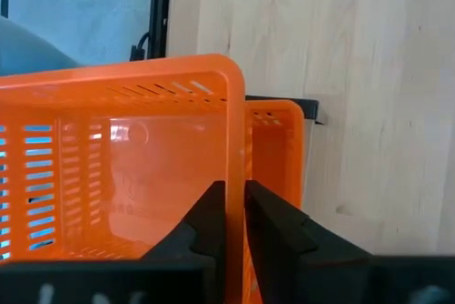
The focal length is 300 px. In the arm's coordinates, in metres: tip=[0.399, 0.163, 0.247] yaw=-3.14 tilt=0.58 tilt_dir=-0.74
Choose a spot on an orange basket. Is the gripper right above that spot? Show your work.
Orange basket: at (86, 150)
Going straight down, the gripper lands at: (311, 166)
Gap right in the image ~ -0.125 m
Gap up in the image ~ 0.016 m
Image right, in the arm's axes = (cos(yaw), sin(yaw)) = (cos(-3.14), sin(-3.14)) = (-1.000, -0.002)
Image up, in the arm's axes = (-sin(yaw), cos(yaw)) = (0.002, -1.000)
Move = gap right * image right + gap up * image up = -0.125 * (-1.000, -0.002) + 0.016 * (0.002, -1.000) = (0.125, -0.016) m
Goal = tip + move = (0.399, 0.163) + (0.125, -0.016) = (0.524, 0.147) m
Distance to move = sqrt(0.125**2 + (-0.016)**2) = 0.126 m
Lined up (within 0.02 m)? 0.126 >= 0.02, so no
